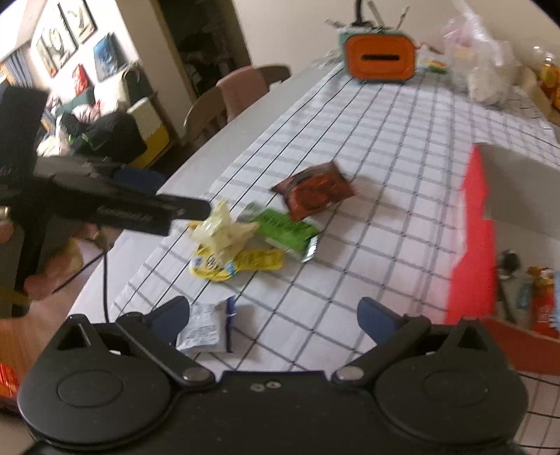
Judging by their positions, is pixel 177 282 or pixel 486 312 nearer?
pixel 486 312

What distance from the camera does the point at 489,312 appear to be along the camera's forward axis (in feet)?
0.397

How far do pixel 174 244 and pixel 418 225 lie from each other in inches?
13.47

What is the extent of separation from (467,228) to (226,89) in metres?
0.750

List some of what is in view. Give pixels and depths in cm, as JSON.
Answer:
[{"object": "red box", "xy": [472, 224], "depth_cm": 20.2}]

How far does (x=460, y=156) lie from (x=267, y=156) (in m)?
0.348

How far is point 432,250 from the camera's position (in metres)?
0.271

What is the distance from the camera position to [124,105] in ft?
5.075

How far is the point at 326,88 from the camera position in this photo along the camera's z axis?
22.54 inches

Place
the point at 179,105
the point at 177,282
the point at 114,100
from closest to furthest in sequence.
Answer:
the point at 177,282 < the point at 114,100 < the point at 179,105

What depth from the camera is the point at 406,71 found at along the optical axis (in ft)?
1.638

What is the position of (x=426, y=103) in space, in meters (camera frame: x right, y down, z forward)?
(0.349, -0.311, 0.467)

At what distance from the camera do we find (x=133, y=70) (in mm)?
1437

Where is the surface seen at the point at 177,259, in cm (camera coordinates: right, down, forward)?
(-13.7, 3.0, 35.0)

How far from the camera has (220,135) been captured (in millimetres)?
538

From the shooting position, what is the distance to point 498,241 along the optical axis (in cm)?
24.3

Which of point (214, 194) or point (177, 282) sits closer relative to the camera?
point (177, 282)

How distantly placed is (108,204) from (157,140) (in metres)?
1.933
